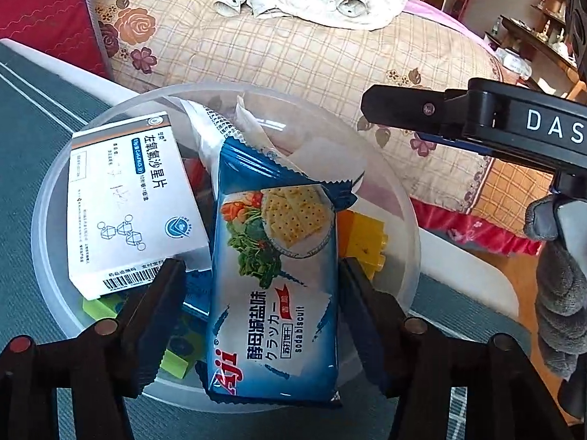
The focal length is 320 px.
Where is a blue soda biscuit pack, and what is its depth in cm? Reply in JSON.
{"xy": [273, 304], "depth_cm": 9.6}
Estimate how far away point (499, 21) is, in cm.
207.9
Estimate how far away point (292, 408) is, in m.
0.128
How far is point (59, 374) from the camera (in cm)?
5.7
